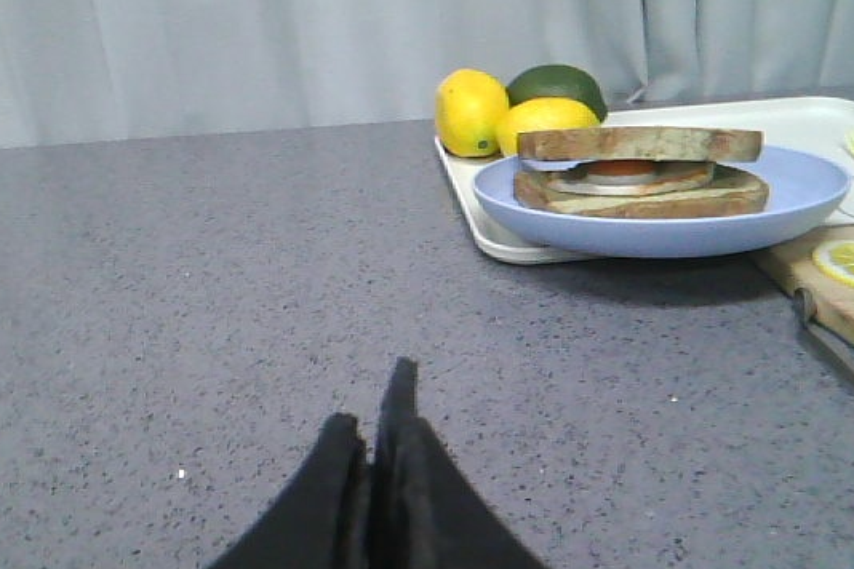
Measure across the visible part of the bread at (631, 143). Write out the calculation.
Real span ~ 14.0 cm
Edges: (518, 143), (762, 143)
Span in the image = 762 - 518 = 244 px
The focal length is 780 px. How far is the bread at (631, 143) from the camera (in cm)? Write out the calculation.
Depth = focal length * real span / span in the image = 780 * 14.0 / 244 = 44.8 cm
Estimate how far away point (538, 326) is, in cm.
42.9
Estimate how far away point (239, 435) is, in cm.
36.2
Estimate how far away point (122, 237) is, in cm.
57.5
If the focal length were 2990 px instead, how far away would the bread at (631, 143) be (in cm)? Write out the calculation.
Depth = focal length * real span / span in the image = 2990 * 14.0 / 244 = 171.6 cm
